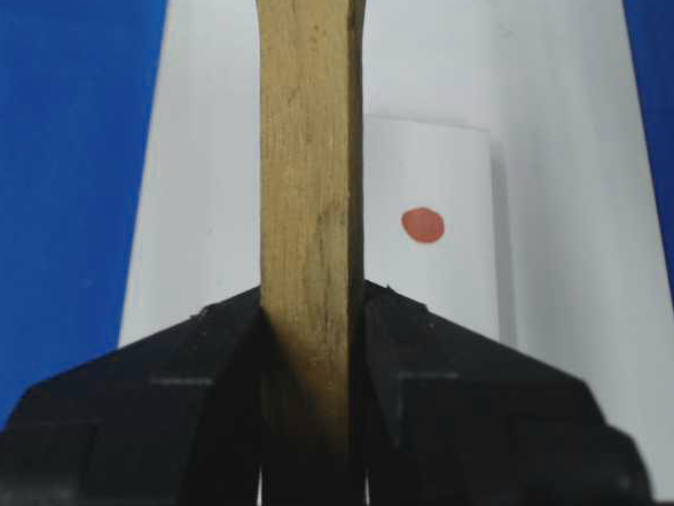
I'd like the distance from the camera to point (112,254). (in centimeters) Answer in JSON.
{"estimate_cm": 28.6}
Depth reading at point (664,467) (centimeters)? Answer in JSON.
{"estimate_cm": 27.9}
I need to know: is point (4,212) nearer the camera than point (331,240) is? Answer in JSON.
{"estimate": false}
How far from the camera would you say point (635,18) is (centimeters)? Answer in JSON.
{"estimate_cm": 37.2}
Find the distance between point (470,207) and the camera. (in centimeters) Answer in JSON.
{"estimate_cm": 28.8}
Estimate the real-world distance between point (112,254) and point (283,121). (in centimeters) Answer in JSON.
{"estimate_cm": 17.5}
